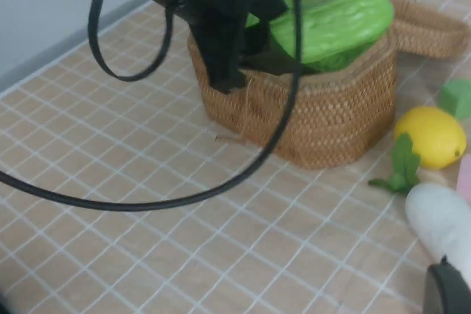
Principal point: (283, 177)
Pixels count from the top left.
- in camera coordinates (x forward, y right, z up), what is the position of the lemon? use cm.
= [57.0, 16.8, 5.3]
